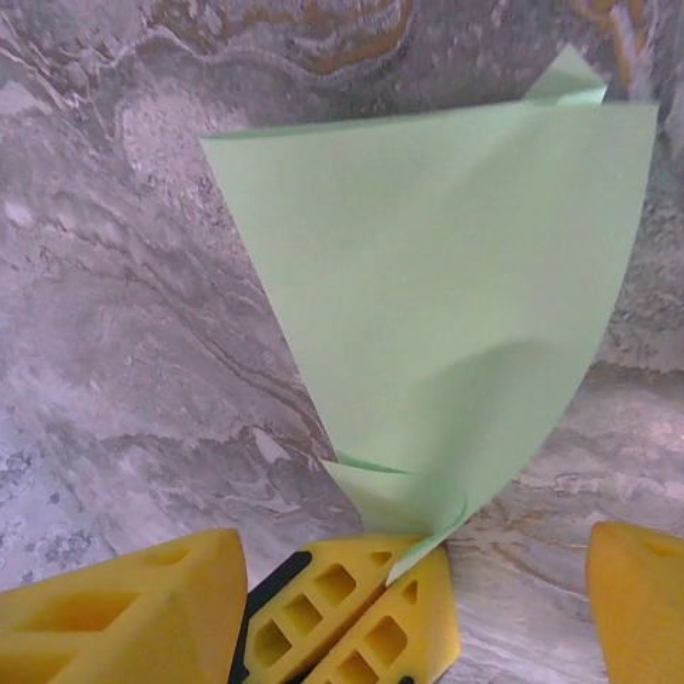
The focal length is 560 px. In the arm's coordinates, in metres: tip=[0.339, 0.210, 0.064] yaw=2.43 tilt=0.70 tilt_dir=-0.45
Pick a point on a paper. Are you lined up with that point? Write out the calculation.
Paper: at (439, 252)
Going straight down, the gripper lands at: (548, 406)
Gap right in the image ≈ -0.027 m
Gap up in the image ≈ 0.031 m
Image right, in the arm's axes = (cos(yaw), sin(yaw)) = (cos(2.43), sin(2.43)) = (-0.757, 0.653)
Image up, in the arm's axes = (-sin(yaw), cos(yaw)) = (-0.653, -0.757)
Move = gap right × image right + gap up × image up = -0.027 × (-0.757, 0.653) + 0.031 × (-0.653, -0.757) = (0.000, -0.041) m
Target = tip + move = (0.339, 0.210) + (0.000, -0.041) = (0.339, 0.169) m
Length of the move = √(0.000² + (-0.041)²) = 0.041 m
Lined up (within 0.02 m)? 0.041 ≥ 0.02, so no
